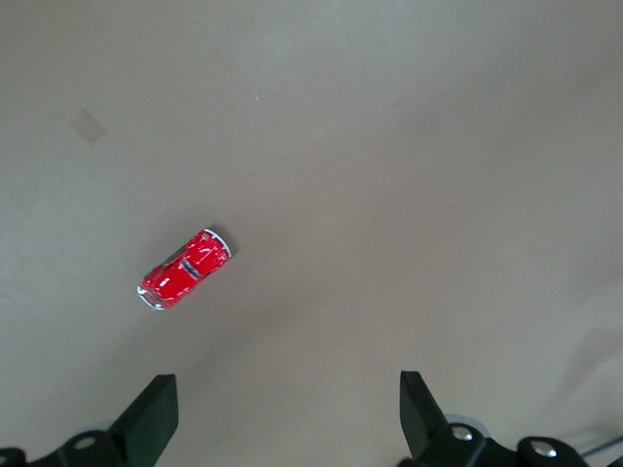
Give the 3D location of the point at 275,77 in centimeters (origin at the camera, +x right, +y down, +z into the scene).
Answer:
(-4.1, -17.3, 40.4)

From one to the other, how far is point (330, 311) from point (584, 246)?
36.7cm

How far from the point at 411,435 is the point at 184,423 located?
47.2cm

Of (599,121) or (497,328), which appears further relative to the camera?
(497,328)

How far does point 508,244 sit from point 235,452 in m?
0.480

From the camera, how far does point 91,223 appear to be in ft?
1.377

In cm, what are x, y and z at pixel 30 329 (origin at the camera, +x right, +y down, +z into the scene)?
(-33.6, 10.9, 44.3)

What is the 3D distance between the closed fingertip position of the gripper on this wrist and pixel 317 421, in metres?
0.429

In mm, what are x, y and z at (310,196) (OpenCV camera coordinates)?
(-5, -49, 447)

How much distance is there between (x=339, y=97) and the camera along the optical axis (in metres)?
0.419

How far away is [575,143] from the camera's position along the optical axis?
1.562 ft

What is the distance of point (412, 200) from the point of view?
0.467m

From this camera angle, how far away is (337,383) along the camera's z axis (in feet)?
1.733

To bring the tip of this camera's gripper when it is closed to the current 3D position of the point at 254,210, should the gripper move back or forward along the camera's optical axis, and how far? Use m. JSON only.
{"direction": "forward", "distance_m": 0.278}

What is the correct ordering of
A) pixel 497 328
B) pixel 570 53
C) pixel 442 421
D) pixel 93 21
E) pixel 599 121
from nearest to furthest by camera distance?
1. pixel 442 421
2. pixel 93 21
3. pixel 570 53
4. pixel 599 121
5. pixel 497 328

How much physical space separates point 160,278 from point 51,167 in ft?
0.534

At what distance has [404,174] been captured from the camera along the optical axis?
1.495 ft

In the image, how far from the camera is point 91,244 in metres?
0.427

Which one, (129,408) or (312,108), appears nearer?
(129,408)

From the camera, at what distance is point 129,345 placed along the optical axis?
1.535 ft

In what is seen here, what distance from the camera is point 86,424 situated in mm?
489

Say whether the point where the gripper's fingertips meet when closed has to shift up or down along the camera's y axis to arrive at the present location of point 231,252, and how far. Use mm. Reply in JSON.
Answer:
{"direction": "up", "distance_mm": 45}

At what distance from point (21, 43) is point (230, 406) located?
0.475 m

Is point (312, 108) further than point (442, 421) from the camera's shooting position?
Yes

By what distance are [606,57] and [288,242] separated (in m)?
0.443

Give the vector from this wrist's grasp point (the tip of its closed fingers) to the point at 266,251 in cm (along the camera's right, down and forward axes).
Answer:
(-4.8, -4.6, 29.5)

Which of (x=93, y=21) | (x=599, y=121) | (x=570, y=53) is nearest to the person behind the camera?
(x=93, y=21)
